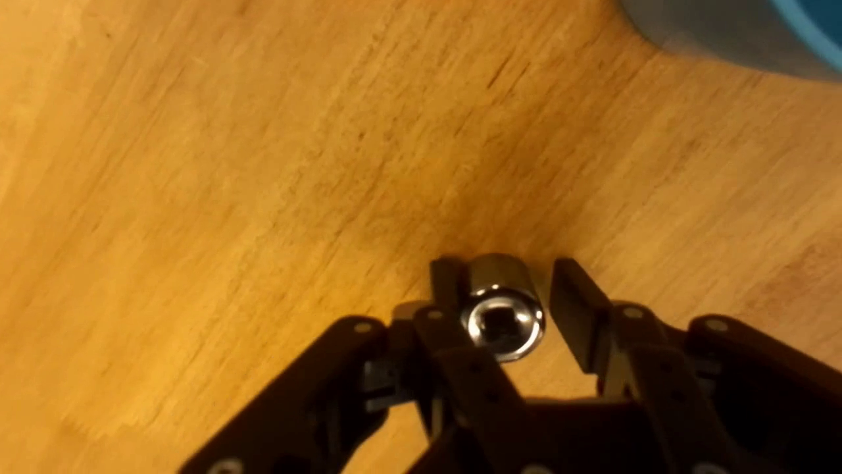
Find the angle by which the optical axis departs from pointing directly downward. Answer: About 19 degrees
